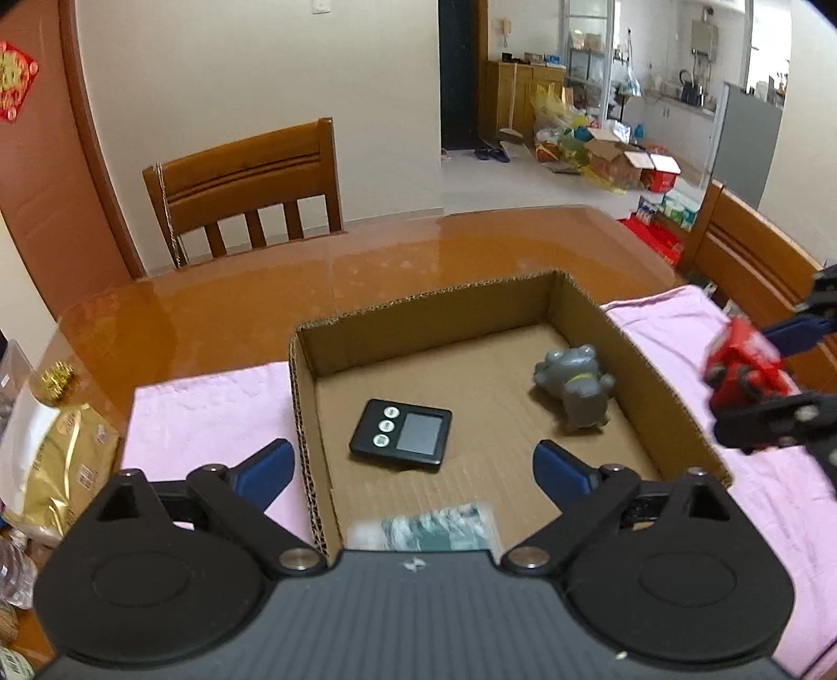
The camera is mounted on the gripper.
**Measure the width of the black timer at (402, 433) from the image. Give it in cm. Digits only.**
6.6

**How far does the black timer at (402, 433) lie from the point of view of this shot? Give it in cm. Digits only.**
27.9

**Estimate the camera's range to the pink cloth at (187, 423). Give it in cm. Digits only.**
31.2

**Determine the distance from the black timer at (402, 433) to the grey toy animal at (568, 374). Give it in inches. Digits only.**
5.2

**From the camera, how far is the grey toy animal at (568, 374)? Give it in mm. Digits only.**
277

